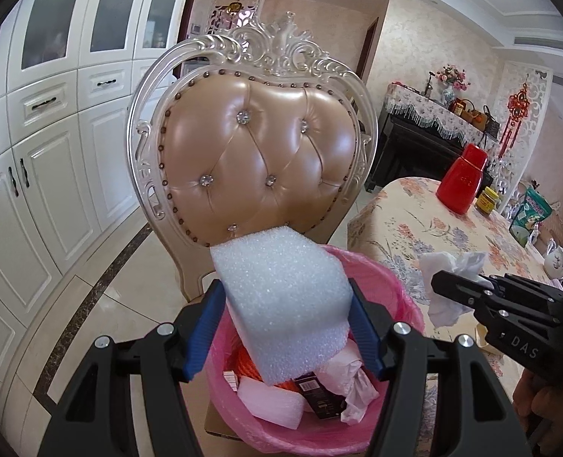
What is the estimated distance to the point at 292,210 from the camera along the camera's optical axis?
20.01 inches

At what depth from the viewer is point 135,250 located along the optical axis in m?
1.149

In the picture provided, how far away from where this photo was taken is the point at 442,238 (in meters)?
0.461

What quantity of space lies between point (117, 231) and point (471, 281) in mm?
1600

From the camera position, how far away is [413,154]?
6.817 ft

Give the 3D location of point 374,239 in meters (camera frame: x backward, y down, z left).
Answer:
(-0.405, 0.021, -0.170)

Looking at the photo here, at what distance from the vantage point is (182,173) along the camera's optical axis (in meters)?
0.376

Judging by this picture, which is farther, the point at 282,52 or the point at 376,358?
the point at 282,52

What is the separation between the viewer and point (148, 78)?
0.861 feet

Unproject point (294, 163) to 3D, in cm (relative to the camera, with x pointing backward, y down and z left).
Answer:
(-44.2, -12.6, -2.5)

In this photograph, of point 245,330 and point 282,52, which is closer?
point 245,330

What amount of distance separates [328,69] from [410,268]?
434 mm

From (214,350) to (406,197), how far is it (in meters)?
0.610

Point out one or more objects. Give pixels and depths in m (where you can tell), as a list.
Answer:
- open pink bin (383, 276): 0.262 m
- dark carton (319, 396): 0.263 m
- small yellow-lidded jar (487, 201)

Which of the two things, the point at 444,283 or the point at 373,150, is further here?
the point at 373,150

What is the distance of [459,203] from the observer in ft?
1.957

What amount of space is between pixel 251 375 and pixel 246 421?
0.175m

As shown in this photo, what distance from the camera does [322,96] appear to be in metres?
0.426
